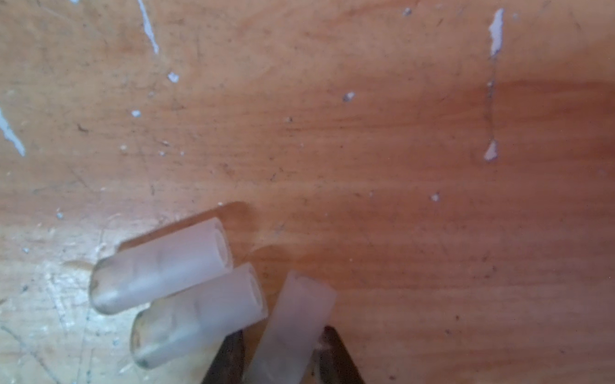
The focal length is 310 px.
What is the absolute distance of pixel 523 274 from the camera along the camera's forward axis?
107mm

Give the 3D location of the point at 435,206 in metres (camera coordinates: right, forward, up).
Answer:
(0.039, 0.101, -0.004)

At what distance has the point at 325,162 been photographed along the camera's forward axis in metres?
0.095

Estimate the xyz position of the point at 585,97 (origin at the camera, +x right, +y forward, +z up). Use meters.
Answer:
(0.085, 0.101, 0.028)

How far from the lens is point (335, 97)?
0.303 ft

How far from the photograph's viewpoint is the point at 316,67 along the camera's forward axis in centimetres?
9.1

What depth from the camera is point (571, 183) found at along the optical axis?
10.5 cm

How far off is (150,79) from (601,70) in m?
0.137

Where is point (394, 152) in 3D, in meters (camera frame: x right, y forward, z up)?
(0.026, 0.097, 0.012)

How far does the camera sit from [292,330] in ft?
0.324

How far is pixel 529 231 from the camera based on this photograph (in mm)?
105

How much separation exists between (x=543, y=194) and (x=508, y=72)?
0.038 m

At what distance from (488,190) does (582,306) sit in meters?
0.049

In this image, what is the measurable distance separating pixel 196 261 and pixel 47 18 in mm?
78

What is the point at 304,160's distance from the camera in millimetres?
94

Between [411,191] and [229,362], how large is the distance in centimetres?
6.8

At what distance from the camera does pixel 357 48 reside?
91 mm

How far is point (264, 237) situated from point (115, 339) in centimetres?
5.6
